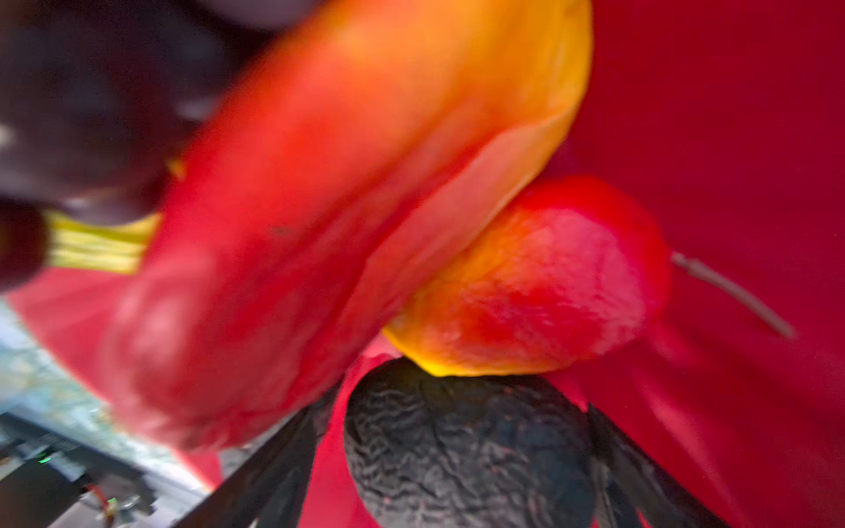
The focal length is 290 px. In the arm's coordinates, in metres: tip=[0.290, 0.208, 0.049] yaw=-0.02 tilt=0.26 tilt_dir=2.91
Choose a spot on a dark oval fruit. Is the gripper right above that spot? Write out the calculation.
Dark oval fruit: at (471, 456)
Spot straight below the gripper: (443, 424)
Offset right in the picture ≈ 0.012 m
Offset up in the picture ≈ 0.014 m (measured parallel to the ground, though from here the point appears below the landing spot)
Picture right, in the arm's axes = (cos(yaw), sin(yaw)) = (cos(-0.02), sin(-0.02)) = (1.000, -0.020)
Picture up, in the arm's axes = (-sin(yaw), cos(yaw)) = (0.020, 1.000)
Move = offset right · picture right + offset up · picture up = 0.012 · (1.000, -0.020) + 0.014 · (0.020, 1.000) = (0.012, 0.014) m
Goal = tip + move = (0.290, 0.208) + (0.012, 0.014) = (0.302, 0.222) m
Distance to move = √(0.012² + 0.014²) = 0.018 m
Lined up (within 0.02 m)? 0.018 < 0.02, so yes
